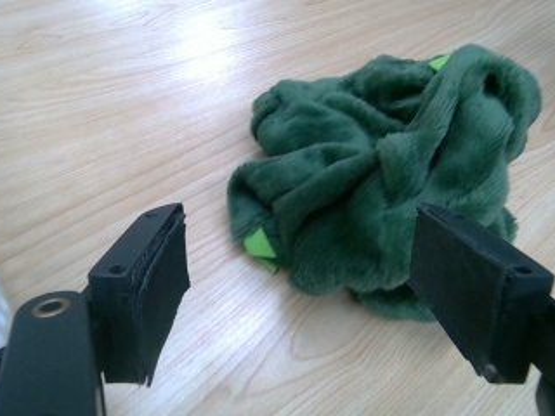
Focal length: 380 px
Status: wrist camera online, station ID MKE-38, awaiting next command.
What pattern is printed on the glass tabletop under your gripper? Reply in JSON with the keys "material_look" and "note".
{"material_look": "light wood grain", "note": "The surface does not look like glass; it looks like pale wood with a grain pattern."}
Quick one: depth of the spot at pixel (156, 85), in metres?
0.261 meters
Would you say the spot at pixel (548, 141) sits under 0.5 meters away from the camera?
yep
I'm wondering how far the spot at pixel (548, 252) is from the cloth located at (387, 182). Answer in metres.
0.147 meters
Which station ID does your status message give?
The station ID is MKE-38.
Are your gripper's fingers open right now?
Yes, the two dark fingers are spread apart.
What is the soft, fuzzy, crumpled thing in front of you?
It looks like a bunched-up piece of plush green fabric, possibly a cloth or a soft toy.
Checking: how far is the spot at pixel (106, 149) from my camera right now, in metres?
0.224 meters
